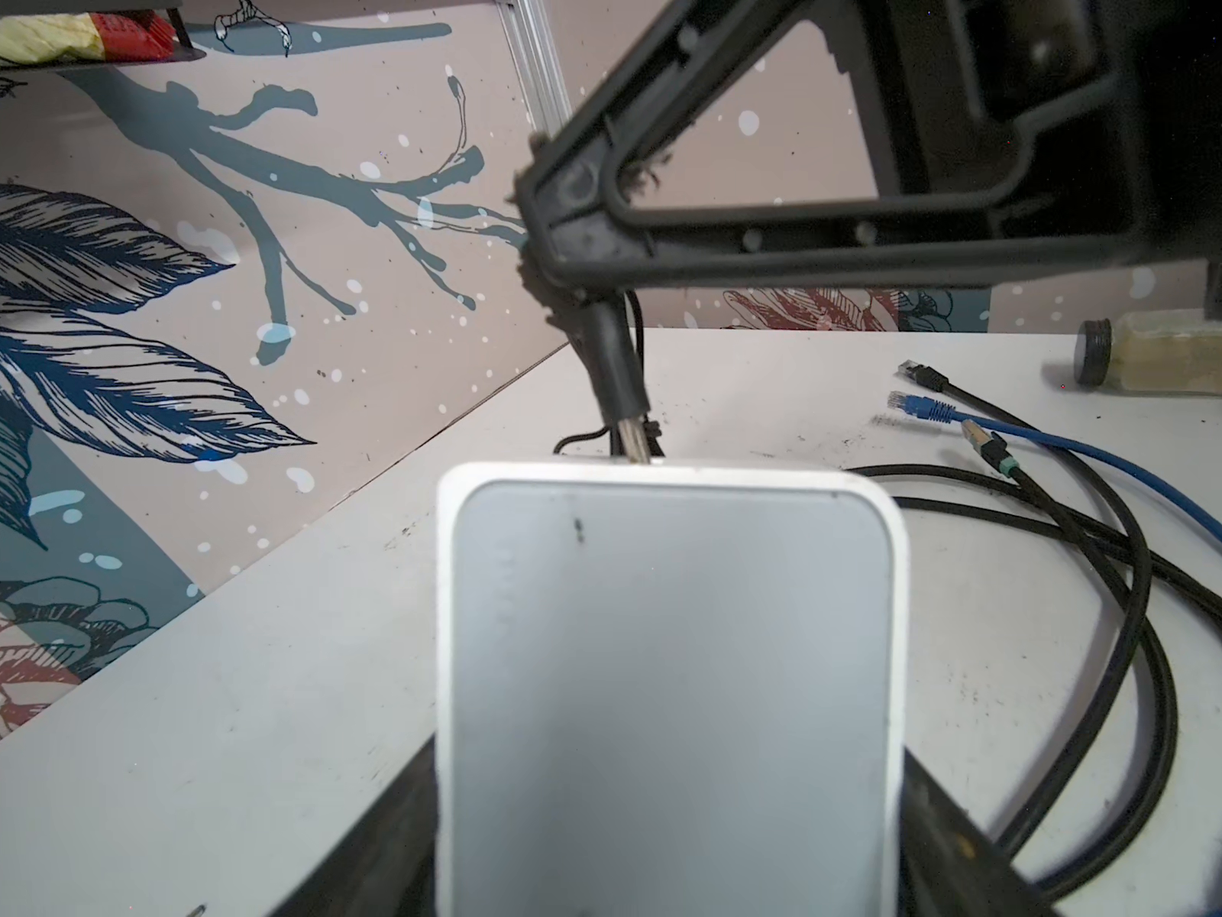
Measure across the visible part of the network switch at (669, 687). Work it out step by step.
Actual span ~ 6.9 cm
Edges: (435, 687), (906, 687)
Span in the image = 906 - 435 = 471 px
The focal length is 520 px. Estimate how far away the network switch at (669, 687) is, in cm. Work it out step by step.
Distance from the camera = focal length * actual span / span in the image = 520 * 6.9 / 471 = 7.6 cm
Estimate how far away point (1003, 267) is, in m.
0.07
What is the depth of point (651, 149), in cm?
7.5
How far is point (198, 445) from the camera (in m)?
0.45
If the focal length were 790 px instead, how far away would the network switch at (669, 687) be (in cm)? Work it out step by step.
Distance from the camera = focal length * actual span / span in the image = 790 * 6.9 / 471 = 11.6 cm
